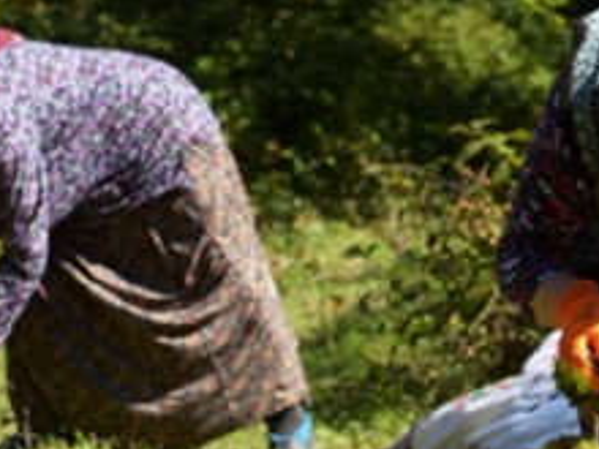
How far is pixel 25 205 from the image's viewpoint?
5915 mm

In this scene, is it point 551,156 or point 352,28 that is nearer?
point 551,156

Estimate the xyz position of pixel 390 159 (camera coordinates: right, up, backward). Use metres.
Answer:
(0.46, 0.33, -11.94)

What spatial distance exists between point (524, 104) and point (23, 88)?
7.01m

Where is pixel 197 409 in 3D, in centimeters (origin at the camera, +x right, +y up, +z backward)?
(-27, -50, -635)

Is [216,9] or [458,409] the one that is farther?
[216,9]

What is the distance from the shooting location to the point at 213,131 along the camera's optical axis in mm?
6349

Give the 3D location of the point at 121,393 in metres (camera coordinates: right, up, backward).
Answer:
(-0.48, -0.45, -6.36)

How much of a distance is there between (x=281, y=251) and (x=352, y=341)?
2.69 metres

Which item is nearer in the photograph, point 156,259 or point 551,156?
point 551,156

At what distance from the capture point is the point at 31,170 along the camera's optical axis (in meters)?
5.93

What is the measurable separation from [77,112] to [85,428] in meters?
0.90

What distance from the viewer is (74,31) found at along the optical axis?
509 inches

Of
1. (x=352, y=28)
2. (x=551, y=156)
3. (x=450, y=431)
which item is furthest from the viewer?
(x=352, y=28)

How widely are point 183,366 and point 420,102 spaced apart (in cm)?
643

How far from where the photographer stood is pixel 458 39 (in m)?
13.2

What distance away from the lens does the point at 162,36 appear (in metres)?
13.0

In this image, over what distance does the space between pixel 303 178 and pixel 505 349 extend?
498 cm

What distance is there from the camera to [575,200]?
4.08 m

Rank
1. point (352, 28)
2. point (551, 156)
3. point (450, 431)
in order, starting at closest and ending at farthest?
point (551, 156) → point (450, 431) → point (352, 28)

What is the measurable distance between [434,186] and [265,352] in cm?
240

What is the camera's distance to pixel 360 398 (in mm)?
7407

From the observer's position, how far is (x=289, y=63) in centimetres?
1280
